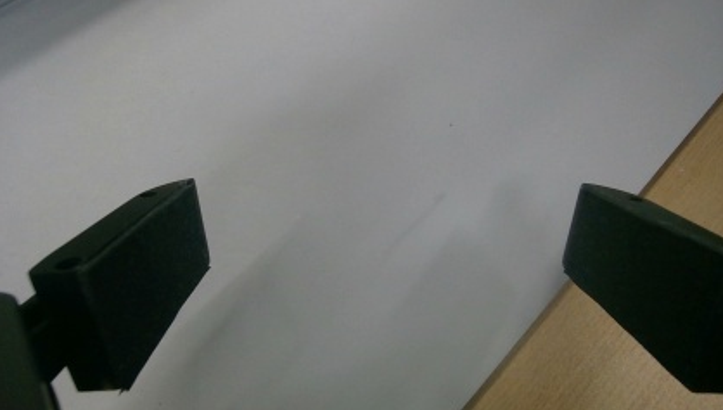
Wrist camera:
- can see the wooden edge strip: true
- point [651, 56]/point [556, 210] closer to camera: point [556, 210]
- depth to point [492, 313]: 110mm
